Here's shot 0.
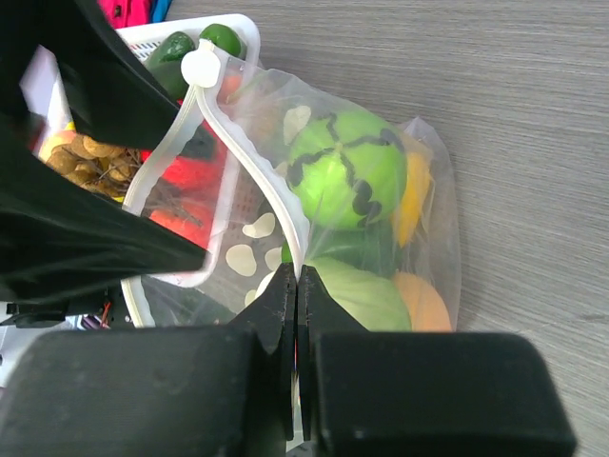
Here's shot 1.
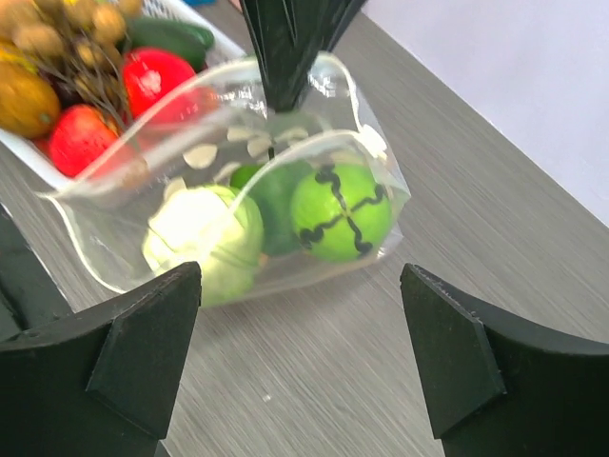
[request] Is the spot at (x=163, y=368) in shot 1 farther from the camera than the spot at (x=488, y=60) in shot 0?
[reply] nope
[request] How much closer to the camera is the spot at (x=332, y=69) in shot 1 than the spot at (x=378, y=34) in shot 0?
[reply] 0.180m
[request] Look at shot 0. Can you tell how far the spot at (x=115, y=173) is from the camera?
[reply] around 0.339m
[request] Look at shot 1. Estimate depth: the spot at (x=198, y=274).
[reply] around 0.149m
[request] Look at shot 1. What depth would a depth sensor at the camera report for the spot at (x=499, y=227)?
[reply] around 0.564m
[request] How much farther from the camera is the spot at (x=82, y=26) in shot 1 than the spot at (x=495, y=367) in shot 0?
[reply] 0.283m
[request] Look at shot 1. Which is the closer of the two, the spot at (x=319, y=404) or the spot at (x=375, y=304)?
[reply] the spot at (x=319, y=404)
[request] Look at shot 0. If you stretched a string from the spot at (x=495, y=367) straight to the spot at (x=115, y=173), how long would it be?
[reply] around 0.366m
